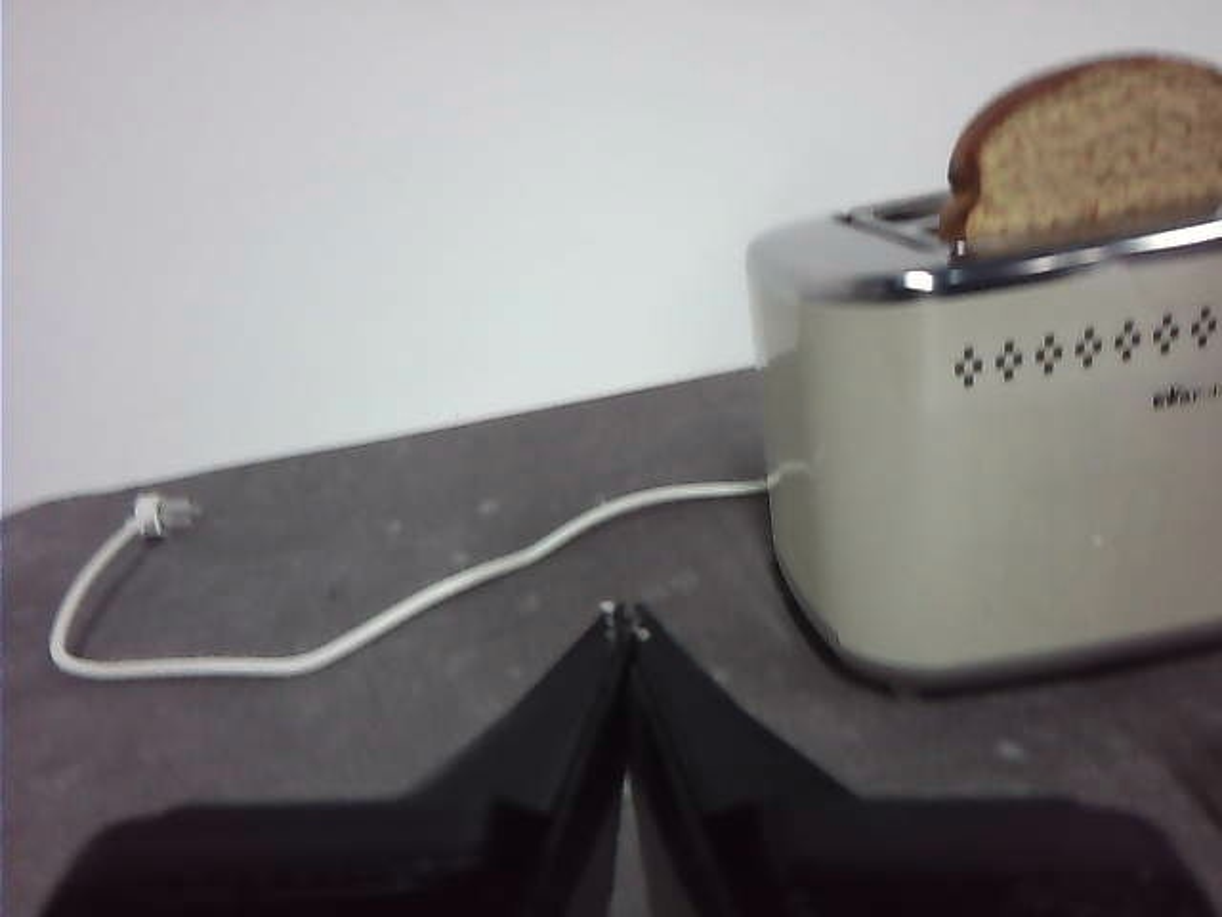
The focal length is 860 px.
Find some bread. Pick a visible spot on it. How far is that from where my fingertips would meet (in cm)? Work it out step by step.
Where the fingertips would meet: pixel (625, 634), depth ≈ 13.3 cm
Bread: pixel (1096, 148), depth ≈ 29.1 cm
Forward = object depth - fingertip depth = 29.1 - 13.3 = 15.8 cm
Right of the fingertips ≈ 15.7 cm
Down from the fingertips ≈ -13.1 cm
Distance = √(forward² + right² + down²) = √(15.8² + 15.7² + (-13.1)²) = 25.8 cm
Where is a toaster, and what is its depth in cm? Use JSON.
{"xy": [995, 425], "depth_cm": 29.6}
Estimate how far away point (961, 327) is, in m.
0.282
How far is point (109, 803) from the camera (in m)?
0.382
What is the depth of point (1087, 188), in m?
0.296
